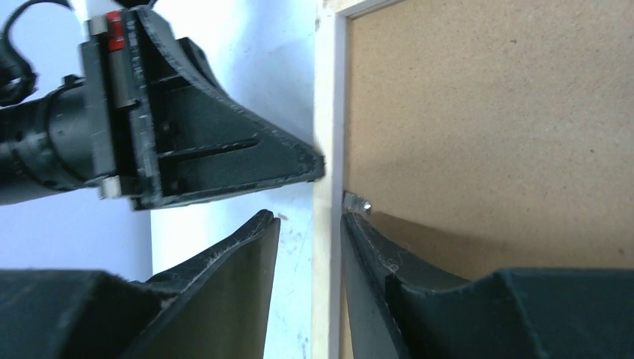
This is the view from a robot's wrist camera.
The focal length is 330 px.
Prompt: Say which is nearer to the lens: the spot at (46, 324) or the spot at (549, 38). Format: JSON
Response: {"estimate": "spot at (46, 324)"}

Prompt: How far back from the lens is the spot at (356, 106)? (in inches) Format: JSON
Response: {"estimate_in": 6.3}

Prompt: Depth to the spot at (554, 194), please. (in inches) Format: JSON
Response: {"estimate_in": 4.0}

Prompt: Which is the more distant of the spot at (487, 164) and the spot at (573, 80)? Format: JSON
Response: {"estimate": "spot at (487, 164)"}

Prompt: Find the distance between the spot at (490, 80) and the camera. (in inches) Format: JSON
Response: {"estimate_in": 4.4}

